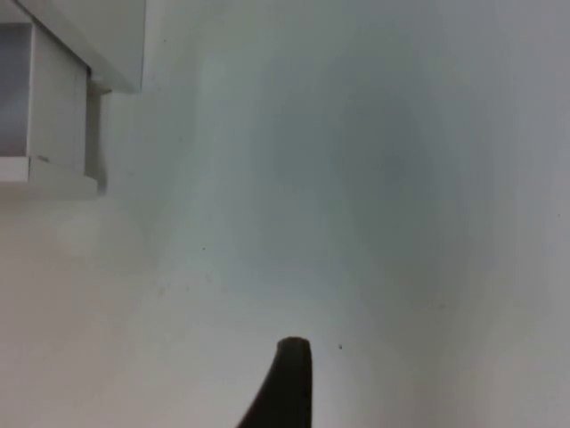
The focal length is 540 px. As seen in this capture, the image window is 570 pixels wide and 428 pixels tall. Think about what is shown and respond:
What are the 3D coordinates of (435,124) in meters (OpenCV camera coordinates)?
(0.092, -0.063, 0.329)

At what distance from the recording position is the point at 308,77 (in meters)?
0.339

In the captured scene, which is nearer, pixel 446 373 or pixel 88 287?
pixel 446 373

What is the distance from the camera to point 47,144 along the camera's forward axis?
0.282 metres

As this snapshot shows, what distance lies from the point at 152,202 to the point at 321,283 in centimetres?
11.6

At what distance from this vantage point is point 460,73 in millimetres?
331

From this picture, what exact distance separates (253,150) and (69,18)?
0.125 metres

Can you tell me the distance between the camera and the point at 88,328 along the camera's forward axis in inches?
13.11

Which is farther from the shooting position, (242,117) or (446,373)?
(242,117)

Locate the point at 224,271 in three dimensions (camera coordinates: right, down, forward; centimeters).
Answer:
(-3.6, 2.5, 33.0)

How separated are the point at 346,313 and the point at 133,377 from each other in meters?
0.133

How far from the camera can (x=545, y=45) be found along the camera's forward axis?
1.078 ft

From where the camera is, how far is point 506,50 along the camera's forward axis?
0.330 meters

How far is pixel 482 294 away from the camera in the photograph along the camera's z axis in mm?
315

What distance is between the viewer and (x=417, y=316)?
0.317 meters

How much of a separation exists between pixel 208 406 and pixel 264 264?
89 mm

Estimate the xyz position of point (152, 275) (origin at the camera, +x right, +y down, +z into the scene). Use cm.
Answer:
(-8.0, 2.8, 33.3)

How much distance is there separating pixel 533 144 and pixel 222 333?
0.707ft

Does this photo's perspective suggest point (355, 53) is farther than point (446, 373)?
Yes

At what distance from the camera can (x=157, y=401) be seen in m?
0.324

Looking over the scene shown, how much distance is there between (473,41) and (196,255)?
21.3cm
